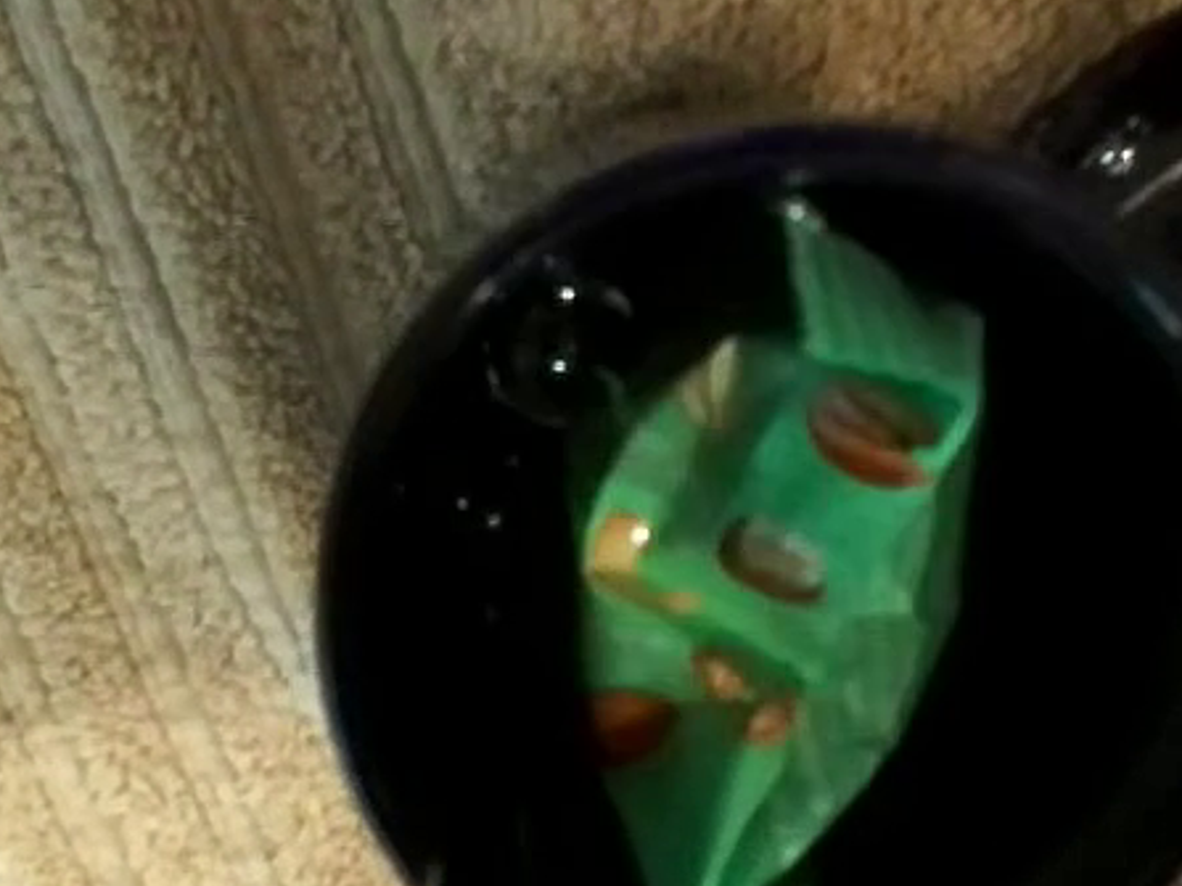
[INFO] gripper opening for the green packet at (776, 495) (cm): 3.7
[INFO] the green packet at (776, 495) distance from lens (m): 0.174
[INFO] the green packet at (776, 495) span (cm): 5.8
